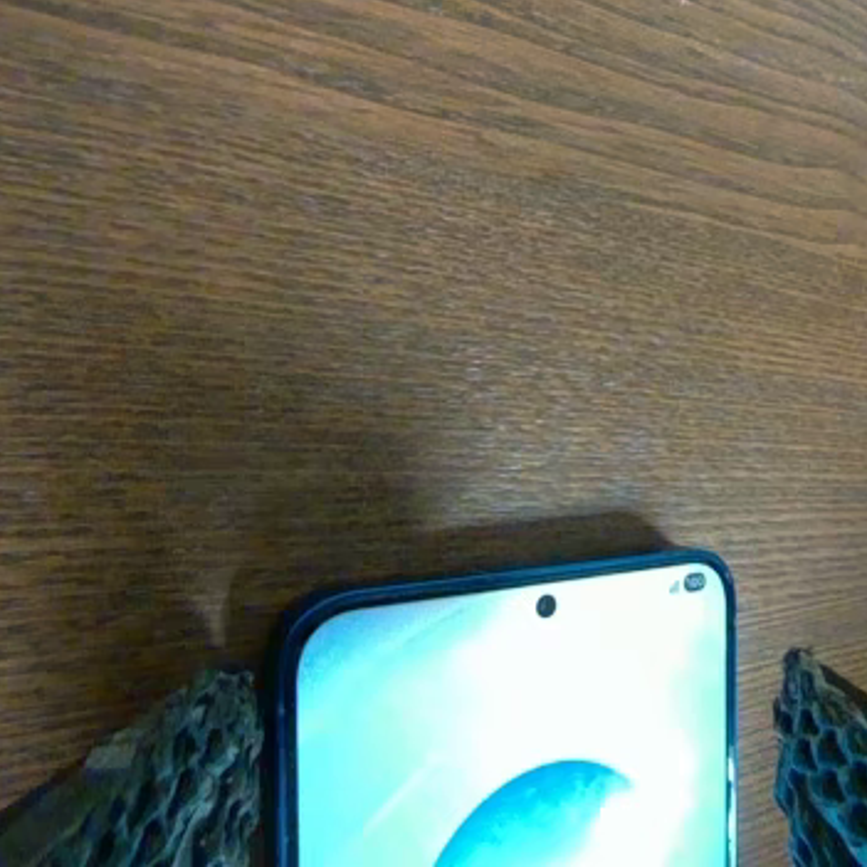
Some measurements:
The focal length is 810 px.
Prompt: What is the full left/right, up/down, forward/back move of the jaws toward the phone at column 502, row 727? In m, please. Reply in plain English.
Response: 0.002 meters left, 0.016 meters down and 0.012 meters forward from the fingertips.

